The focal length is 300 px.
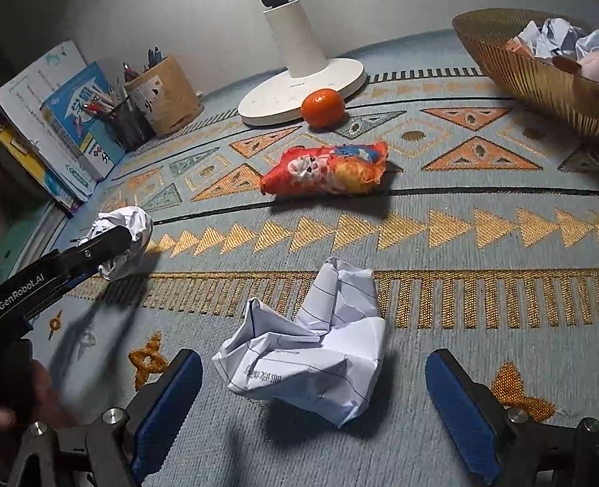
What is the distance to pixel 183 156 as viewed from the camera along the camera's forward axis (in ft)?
1.162

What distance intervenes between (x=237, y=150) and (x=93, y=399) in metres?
0.267

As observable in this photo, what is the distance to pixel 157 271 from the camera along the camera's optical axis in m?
0.223

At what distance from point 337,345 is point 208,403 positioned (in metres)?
0.080

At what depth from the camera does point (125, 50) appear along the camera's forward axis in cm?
40.5

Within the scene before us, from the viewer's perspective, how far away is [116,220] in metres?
0.200

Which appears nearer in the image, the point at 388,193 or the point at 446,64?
the point at 388,193

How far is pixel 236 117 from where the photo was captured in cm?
36.9

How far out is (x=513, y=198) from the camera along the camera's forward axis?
0.143 m

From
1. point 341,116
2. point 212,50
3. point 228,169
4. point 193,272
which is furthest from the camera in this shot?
point 212,50

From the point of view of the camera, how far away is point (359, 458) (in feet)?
0.314

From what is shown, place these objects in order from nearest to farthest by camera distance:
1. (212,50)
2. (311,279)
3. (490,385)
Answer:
1. (490,385)
2. (311,279)
3. (212,50)

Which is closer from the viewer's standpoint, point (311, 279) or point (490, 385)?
point (490, 385)

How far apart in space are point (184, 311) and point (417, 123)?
0.227 meters

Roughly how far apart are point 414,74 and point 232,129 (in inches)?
8.89

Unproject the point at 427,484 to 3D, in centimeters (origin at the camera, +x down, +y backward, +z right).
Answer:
(9.0, -7.8, 4.8)

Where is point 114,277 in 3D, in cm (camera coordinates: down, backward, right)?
(2.3, -20.0, -14.4)

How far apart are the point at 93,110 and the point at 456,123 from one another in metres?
0.587

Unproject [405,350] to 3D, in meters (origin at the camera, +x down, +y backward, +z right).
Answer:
(0.046, -0.119, 0.046)

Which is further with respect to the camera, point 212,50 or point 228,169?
point 212,50

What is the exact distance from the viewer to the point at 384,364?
0.388 feet

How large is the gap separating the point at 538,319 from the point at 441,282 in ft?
0.173

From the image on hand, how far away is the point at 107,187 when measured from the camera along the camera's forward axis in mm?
441
